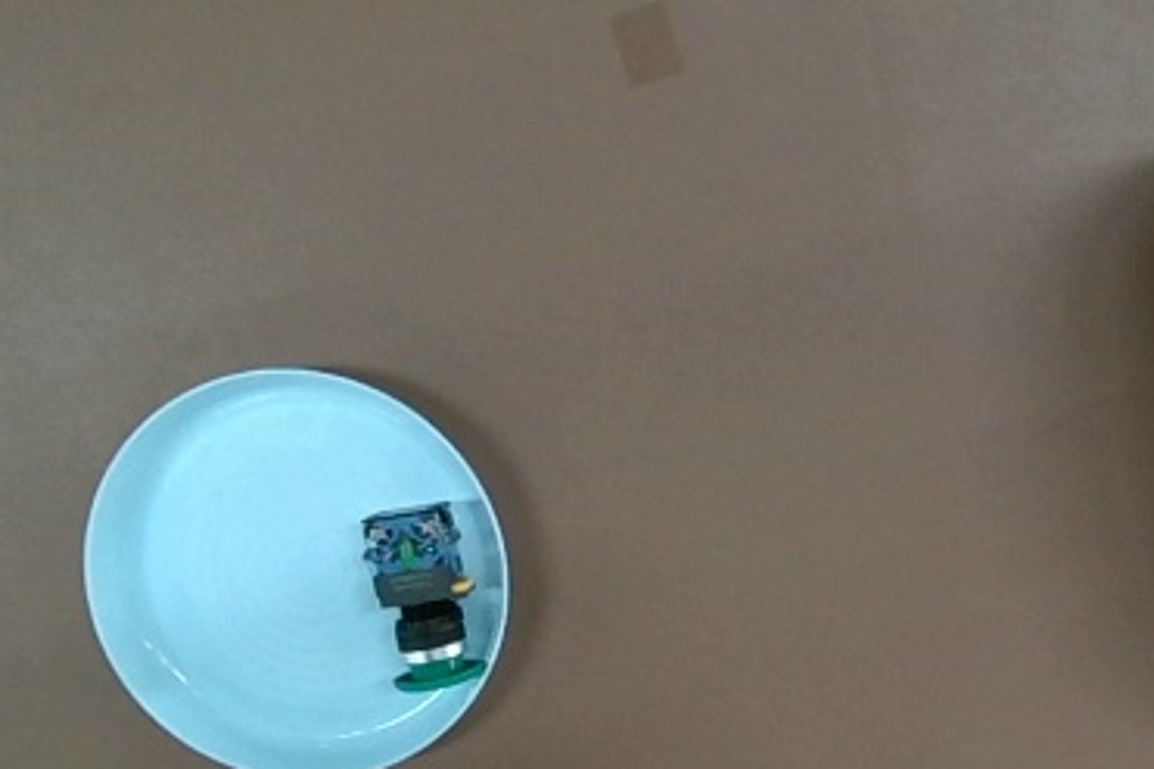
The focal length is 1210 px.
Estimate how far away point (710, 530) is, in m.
0.541
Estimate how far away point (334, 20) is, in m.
0.501
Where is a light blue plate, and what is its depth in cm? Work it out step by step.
Pixel: (247, 633)
Opposite edges: (88, 575), (505, 575)
Apparent span = 505 - 88 = 417 px
Actual span: about 18.3 cm
Depth = focal length * actual span / apparent span = 1210 * 18.3 / 417 = 53.1 cm
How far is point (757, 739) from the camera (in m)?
0.558
